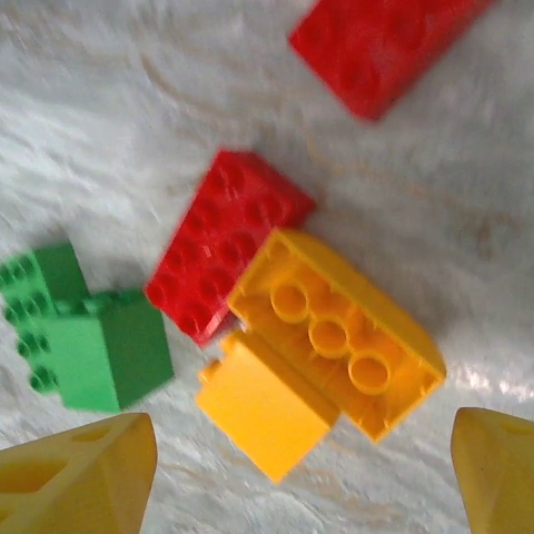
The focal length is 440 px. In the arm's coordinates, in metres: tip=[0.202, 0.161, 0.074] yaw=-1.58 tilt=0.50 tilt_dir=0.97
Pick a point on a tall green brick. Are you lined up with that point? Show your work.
Tall green brick: at (35, 278)
Going straight down, the gripper lands at: (359, 364)
Gap right in the image ≈ -0.143 m
Gap up in the image ≈ 0.018 m
Image right, in the arm's axes = (cos(yaw), sin(yaw)) = (cos(-1.58), sin(-1.58)) = (-0.009, -1.000)
Image up, in the arm's axes = (-sin(yaw), cos(yaw)) = (1.000, -0.009)
Move = gap right × image right + gap up × image up = -0.143 × (-0.009, -1.000) + 0.018 × (1.000, -0.009) = (0.019, 0.143) m
Target = tip + move = (0.202, 0.161) + (0.019, 0.143) = (0.221, 0.304) m
Distance to move = √(0.019² + 0.143²) = 0.144 m
Lined up (within 0.02 m)? 0.144 ≥ 0.02, so no
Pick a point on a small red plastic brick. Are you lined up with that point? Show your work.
Small red plastic brick: at (368, 47)
Going straight down, the gripper lands at: (359, 364)
Gap right in the image ≈ 0.003 m
Gap up in the image ≈ 0.088 m
Image right, in the arm's axes = (cos(yaw), sin(yaw)) = (cos(-1.58), sin(-1.58)) = (-0.009, -1.000)
Image up, in the arm's axes = (-sin(yaw), cos(yaw)) = (1.000, -0.009)
Move = gap right × image right + gap up × image up = 0.003 × (-0.009, -1.000) + 0.088 × (1.000, -0.009) = (0.088, -0.004) m
Target = tip + move = (0.202, 0.161) + (0.088, -0.004) = (0.290, 0.157) m
Distance to move = √(0.088² + (-0.004)²) = 0.088 m
Lined up (within 0.02 m)? 0.088 ≥ 0.02, so no
